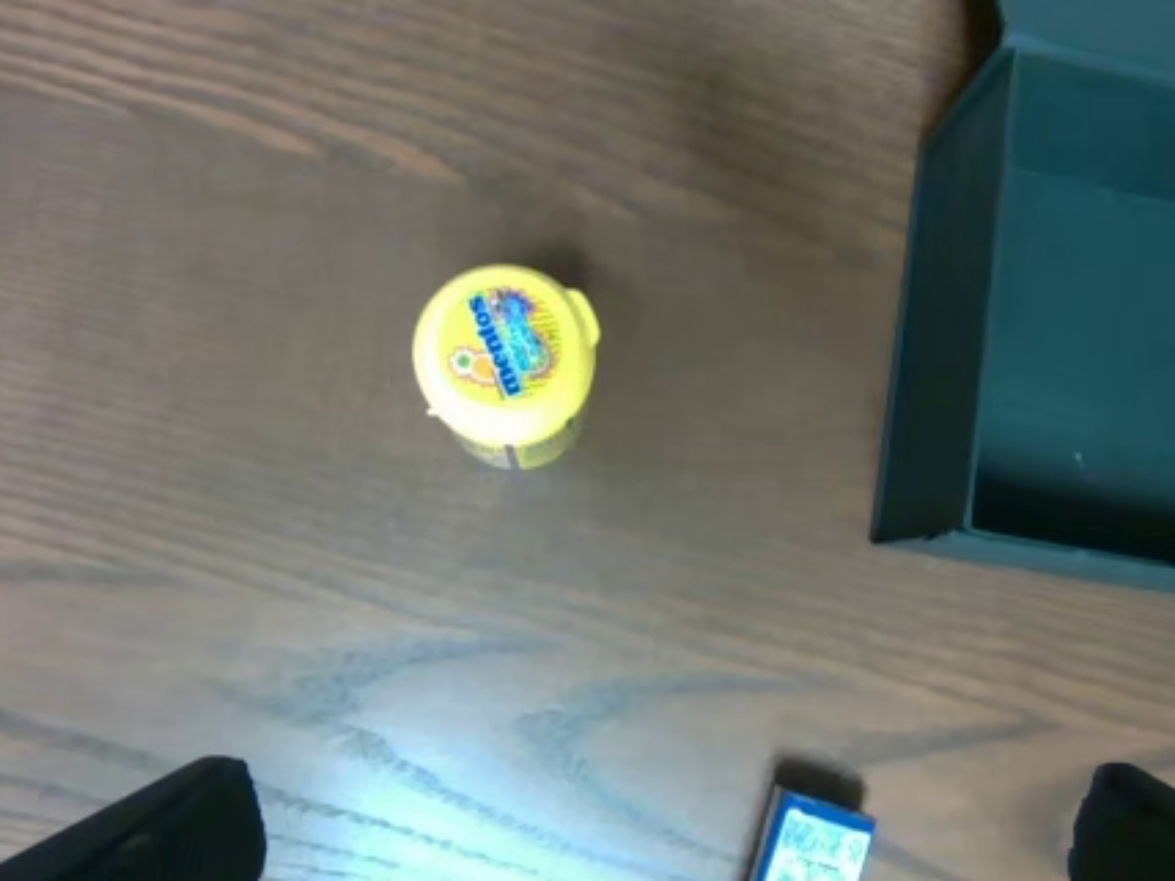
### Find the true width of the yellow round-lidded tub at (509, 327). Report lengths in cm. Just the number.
5.5

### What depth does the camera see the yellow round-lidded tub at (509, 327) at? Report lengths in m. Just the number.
0.273

